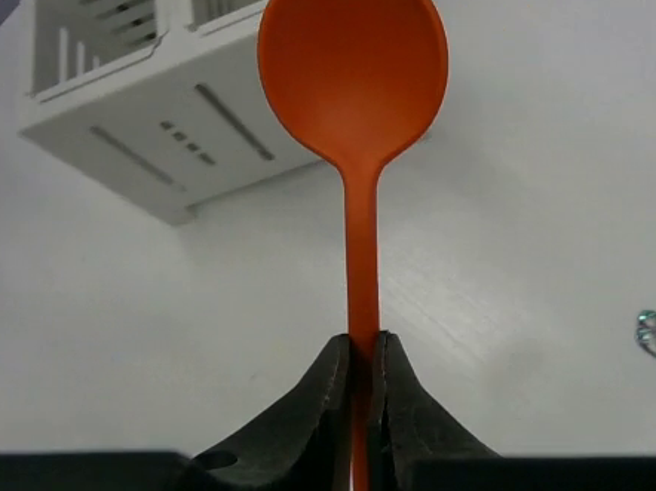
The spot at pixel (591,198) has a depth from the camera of 31.6 centimeters.
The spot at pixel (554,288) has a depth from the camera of 30.7 centimeters.
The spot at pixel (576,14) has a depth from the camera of 35.9 centimeters.
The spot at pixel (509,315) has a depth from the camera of 31.2 centimeters.
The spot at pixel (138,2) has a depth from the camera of 35.7 centimeters.
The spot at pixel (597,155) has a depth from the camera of 32.3 centimeters.
